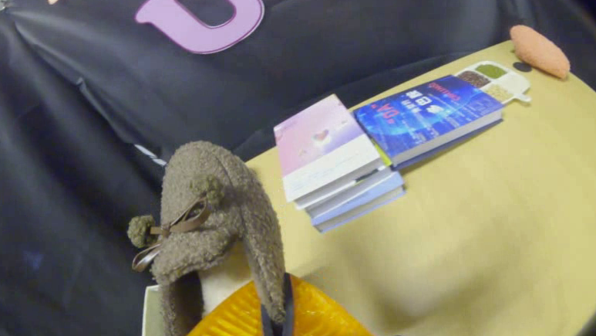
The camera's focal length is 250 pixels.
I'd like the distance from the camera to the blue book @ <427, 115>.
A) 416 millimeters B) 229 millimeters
A
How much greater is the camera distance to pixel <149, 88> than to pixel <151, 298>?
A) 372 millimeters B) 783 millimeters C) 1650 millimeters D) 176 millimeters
A
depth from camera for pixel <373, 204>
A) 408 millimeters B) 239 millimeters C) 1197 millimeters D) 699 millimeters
A
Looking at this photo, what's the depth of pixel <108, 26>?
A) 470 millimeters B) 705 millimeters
A
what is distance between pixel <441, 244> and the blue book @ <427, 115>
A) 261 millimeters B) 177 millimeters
A
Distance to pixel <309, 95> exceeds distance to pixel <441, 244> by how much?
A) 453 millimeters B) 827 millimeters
A
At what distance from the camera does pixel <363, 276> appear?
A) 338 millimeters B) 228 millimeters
A
